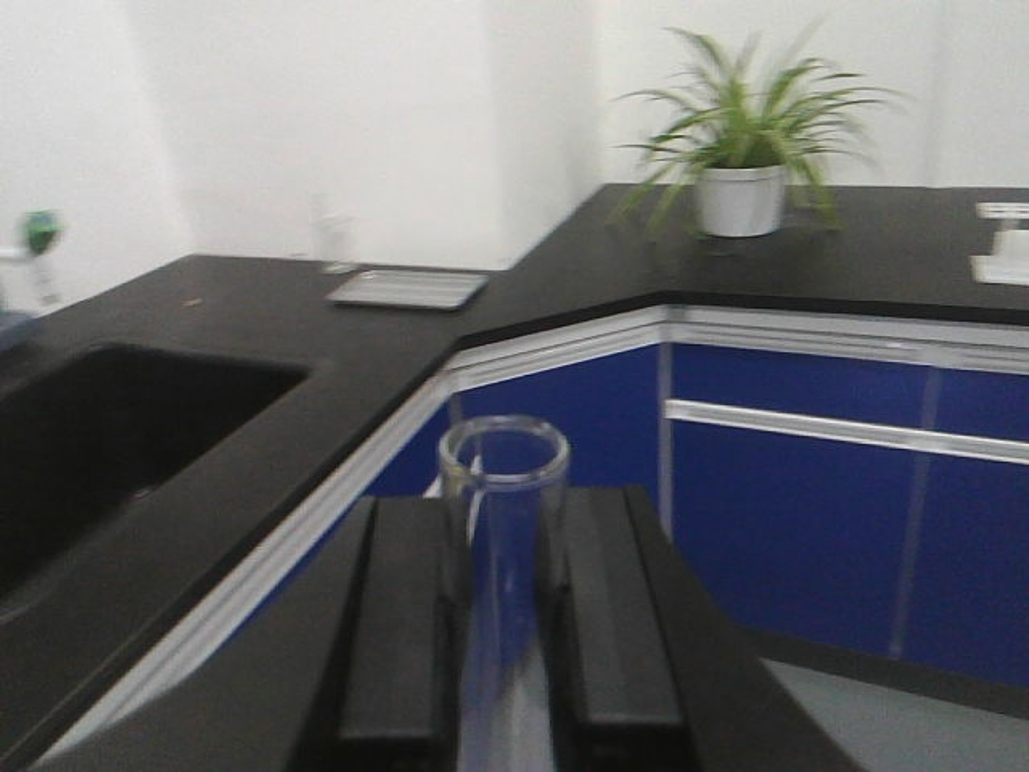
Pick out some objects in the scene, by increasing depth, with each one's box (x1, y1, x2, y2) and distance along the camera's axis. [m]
- blue cabinet: [367, 407, 449, 495]; 1.098 m
- white object: [970, 203, 1029, 286]; 1.171 m
- black sink: [0, 344, 305, 598]; 1.171 m
- blue cabinet: [905, 372, 1029, 687]; 1.297 m
- blue cabinet: [460, 346, 659, 500]; 1.305 m
- silver metal tray: [326, 269, 489, 309]; 1.320 m
- blue cabinet: [672, 346, 928, 655]; 1.358 m
- green potted plant: [617, 27, 894, 236]; 1.378 m
- white object: [696, 166, 786, 238]; 1.416 m
- white object: [312, 193, 355, 273]; 1.421 m

